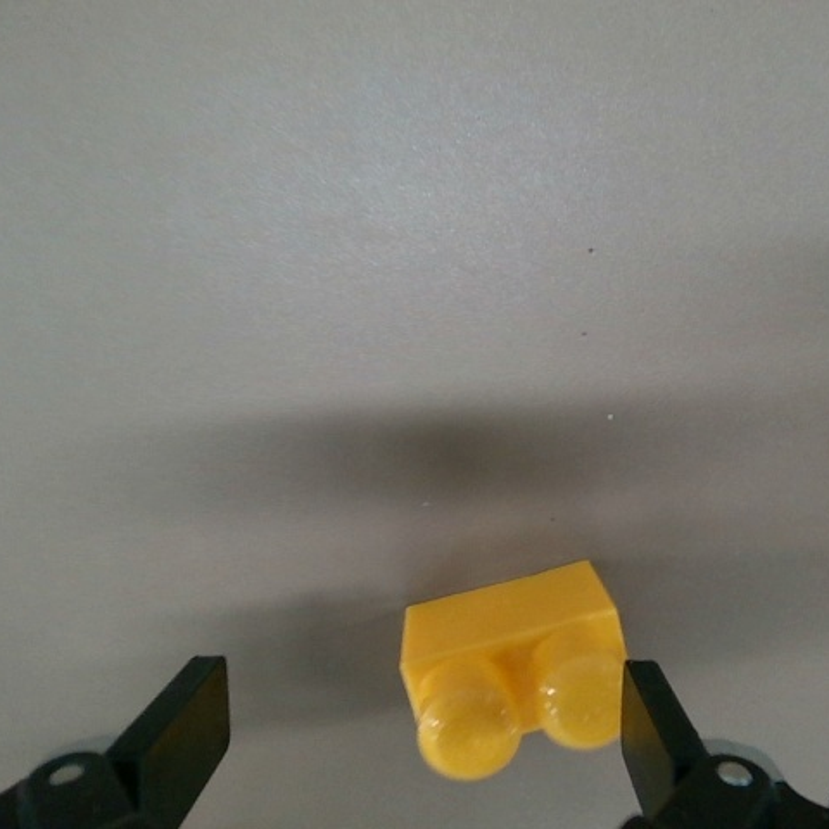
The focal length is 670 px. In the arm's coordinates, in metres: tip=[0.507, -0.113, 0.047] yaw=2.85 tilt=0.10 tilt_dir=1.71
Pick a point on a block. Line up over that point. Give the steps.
Block: at (508, 660)
Spot straight below the gripper: (430, 581)
Gap right in the image: about 0.021 m
Gap up in the image: about -0.008 m
Image right, in the arm's axes = (cos(yaw), sin(yaw)) = (cos(2.85), sin(2.85)) = (-0.958, 0.287)
Image up, in the arm's axes = (-sin(yaw), cos(yaw)) = (-0.287, -0.958)
Move = gap right * image right + gap up * image up = 0.021 * (-0.958, 0.287) + (-0.008) * (-0.287, -0.958) = (-0.018, 0.014) m
New position = tip + move = (0.507, -0.113) + (-0.018, 0.014) = (0.489, -0.099) m
Distance to move = sqrt((-0.018)^2 + 0.014^2) = 0.023 m
Lined up already (within 0.02 m)? 0.023 >= 0.02, so no
